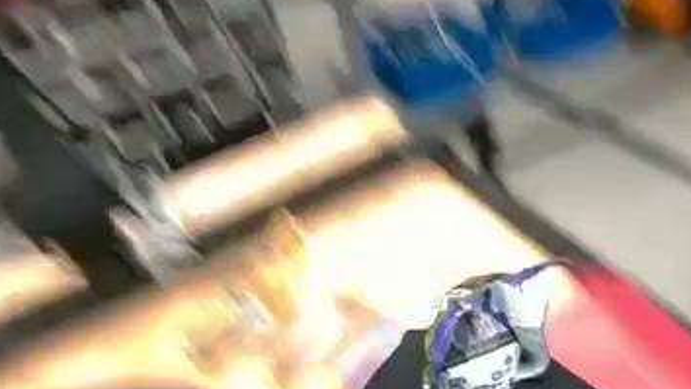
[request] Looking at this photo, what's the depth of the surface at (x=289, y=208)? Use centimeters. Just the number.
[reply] 70.7
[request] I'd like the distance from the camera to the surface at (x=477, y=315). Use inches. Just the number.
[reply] 3.5
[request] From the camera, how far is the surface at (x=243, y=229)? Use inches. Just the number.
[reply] 27.4
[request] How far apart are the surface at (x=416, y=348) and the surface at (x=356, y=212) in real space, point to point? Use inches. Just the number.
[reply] 23.7
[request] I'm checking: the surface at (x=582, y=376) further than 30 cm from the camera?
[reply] yes
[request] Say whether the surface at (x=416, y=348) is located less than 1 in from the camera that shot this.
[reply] no
